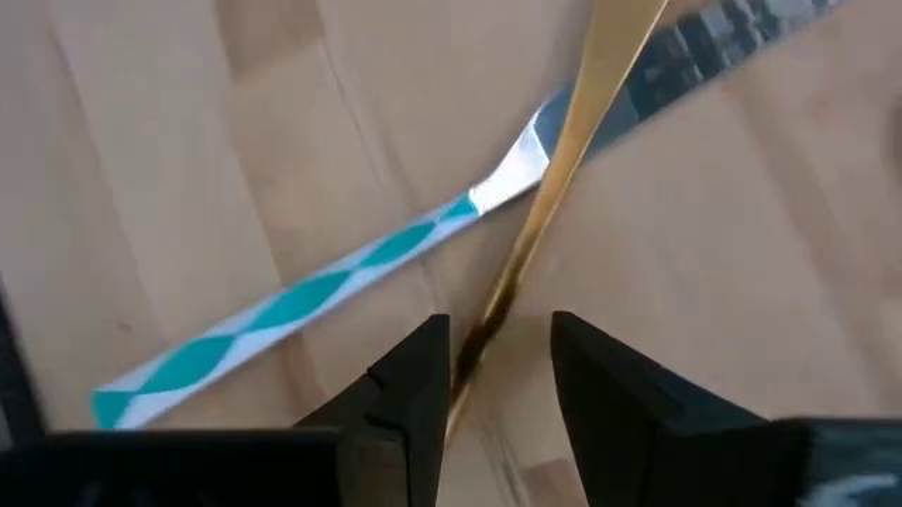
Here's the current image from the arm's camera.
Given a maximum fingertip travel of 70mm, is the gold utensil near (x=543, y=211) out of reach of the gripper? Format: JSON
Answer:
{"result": false}
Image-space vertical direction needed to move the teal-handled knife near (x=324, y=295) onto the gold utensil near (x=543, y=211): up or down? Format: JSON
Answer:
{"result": "up"}
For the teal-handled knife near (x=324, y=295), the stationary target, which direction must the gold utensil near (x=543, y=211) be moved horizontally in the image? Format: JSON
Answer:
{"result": "left"}
